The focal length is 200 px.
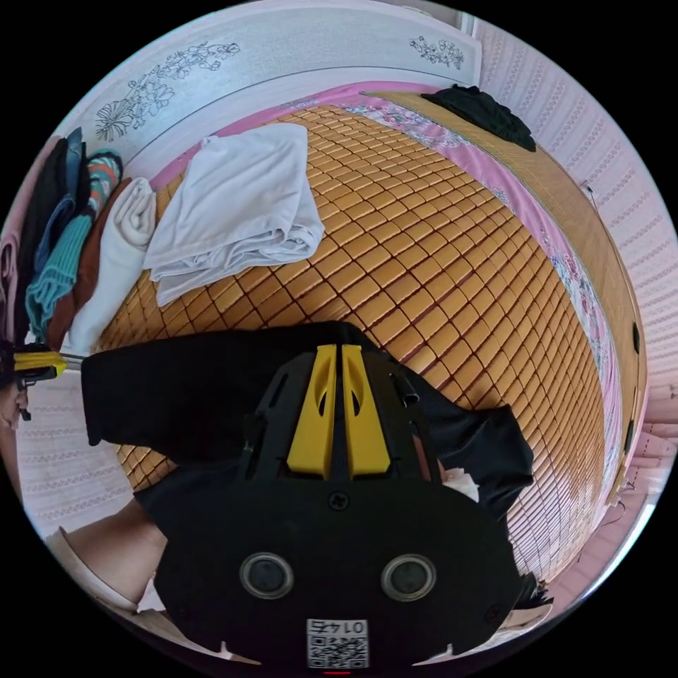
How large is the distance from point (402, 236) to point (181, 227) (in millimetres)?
280

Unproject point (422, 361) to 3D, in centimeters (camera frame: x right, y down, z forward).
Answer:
(8.3, 1.7, 18.9)

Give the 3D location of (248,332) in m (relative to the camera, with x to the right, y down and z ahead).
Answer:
(-0.097, -0.014, 0.197)

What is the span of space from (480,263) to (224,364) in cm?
32.8

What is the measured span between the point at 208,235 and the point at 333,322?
0.177m

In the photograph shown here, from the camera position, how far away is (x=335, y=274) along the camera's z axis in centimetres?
20.4

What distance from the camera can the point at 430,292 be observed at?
0.199m

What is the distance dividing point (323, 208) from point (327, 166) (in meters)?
0.106

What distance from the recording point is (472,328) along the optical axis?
0.193 meters

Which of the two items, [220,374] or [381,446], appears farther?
[220,374]

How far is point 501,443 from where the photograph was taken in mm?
166

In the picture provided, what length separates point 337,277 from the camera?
204 mm

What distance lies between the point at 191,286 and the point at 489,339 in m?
0.361

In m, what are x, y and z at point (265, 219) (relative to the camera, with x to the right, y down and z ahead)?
(-0.072, -0.120, 0.161)

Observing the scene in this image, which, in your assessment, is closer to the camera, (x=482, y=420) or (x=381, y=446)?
(x=381, y=446)

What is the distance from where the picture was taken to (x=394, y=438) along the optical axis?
65mm

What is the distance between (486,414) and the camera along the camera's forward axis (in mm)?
176

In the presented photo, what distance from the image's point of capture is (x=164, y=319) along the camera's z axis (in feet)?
0.668

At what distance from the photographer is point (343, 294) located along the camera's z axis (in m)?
0.201

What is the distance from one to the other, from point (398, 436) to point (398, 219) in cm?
25.0
